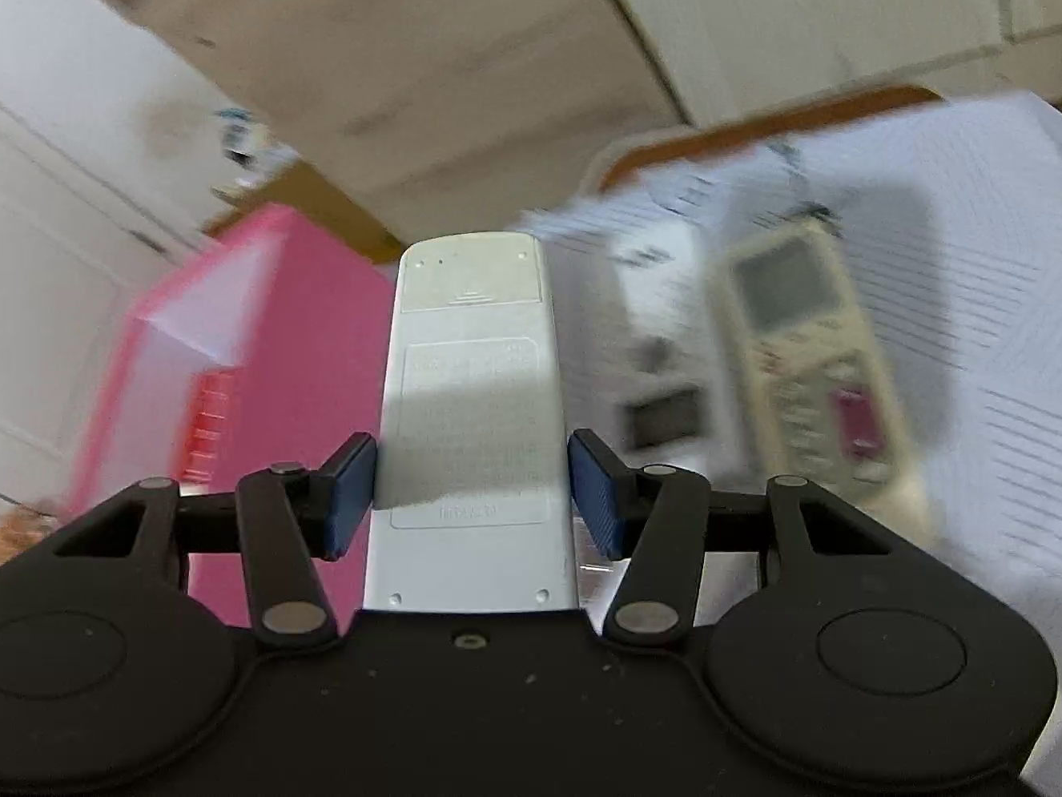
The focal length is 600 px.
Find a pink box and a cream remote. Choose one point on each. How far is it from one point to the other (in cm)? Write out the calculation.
Pink box: pixel (279, 303), depth ≈ 27.8 cm
Cream remote: pixel (470, 520), depth ≈ 12.3 cm
Gap across the image ≈ 10.4 cm
Depth gap = 27.8 − 12.3 = 15.5 cm
Straight-line distance = √(gap across the image² + depth gap²) = √(10.4² + 15.5²) = 18.7 cm
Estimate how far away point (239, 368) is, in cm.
24.8
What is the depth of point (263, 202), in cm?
101.2
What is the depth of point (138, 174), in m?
1.377
